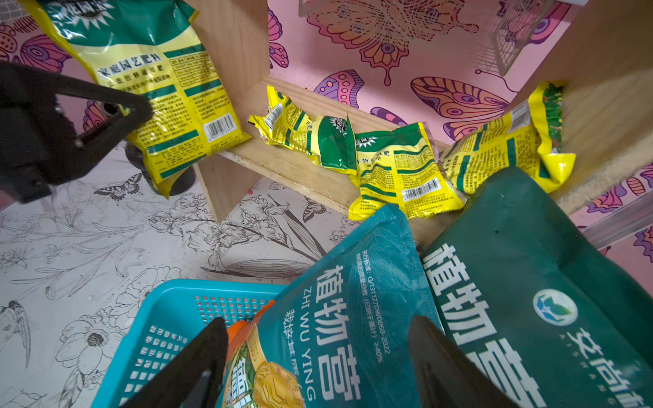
Would the right arm have the shorter reach to the barcode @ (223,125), if arms stood at the photo's left and right edges? -> no
After giving the photo a quarter turn to the right, is the gripper above or below the barcode? -> below
Is the horizontal gap from the teal soil bag @ (547,315) to the left edge bigger than half the image width? -> yes
If the robot turned its wrist camera as little as possible so that the yellow-and-green plastic fertilizer bag @ (134,43) ended up dead centre, would it turn right or left? -> left
